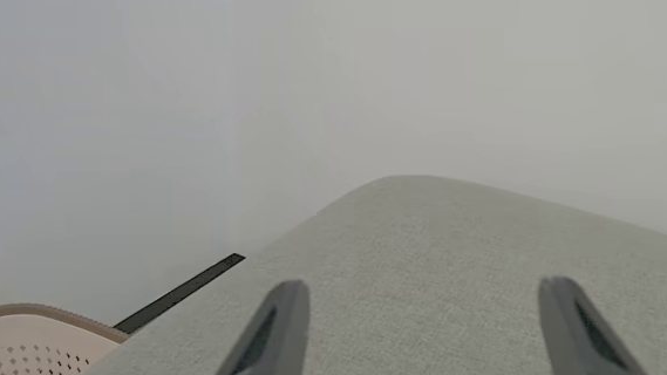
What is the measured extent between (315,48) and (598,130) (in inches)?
15.25

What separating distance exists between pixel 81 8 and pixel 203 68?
205 mm

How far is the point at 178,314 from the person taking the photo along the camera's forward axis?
384 mm

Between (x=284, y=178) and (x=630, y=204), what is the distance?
51.0 cm

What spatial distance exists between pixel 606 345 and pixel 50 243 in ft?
2.50

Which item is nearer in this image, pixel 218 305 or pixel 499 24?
pixel 218 305

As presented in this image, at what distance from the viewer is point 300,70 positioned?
829 mm

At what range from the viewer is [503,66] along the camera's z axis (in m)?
0.67

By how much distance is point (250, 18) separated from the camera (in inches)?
33.18

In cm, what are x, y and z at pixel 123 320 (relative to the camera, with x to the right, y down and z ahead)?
(-30.2, 19.6, 88.7)

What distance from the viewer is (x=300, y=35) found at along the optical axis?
2.644 ft

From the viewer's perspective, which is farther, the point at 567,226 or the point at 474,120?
the point at 474,120

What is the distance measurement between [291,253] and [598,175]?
40.8 cm

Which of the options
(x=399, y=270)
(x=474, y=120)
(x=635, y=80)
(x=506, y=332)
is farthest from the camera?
(x=474, y=120)

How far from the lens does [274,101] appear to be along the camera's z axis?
874mm

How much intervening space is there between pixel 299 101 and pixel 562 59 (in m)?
0.38

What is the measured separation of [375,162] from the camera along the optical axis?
81.5cm

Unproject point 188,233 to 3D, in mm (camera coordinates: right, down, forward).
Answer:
(-224, 75, 948)

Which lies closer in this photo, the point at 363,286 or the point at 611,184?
the point at 363,286

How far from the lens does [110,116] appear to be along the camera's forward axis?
757 mm

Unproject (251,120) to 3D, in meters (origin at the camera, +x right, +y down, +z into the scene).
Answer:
(-0.122, -0.101, 0.913)

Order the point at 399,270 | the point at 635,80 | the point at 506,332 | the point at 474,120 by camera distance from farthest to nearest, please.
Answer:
the point at 474,120 → the point at 635,80 → the point at 399,270 → the point at 506,332

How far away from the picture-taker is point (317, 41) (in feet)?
2.61
